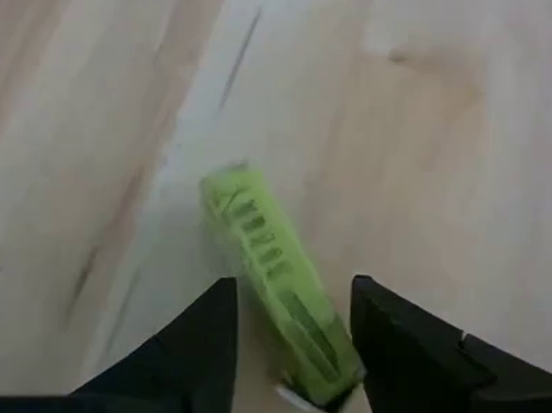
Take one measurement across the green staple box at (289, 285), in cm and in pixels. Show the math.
True size ≈ 1.3 cm
Opposite edges: (261, 299), (316, 273)
Size in the image = √((316 − 261)² + (299 − 273)²) = 61 px
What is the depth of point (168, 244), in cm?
12.1
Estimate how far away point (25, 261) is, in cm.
11.6
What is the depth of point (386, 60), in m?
0.146
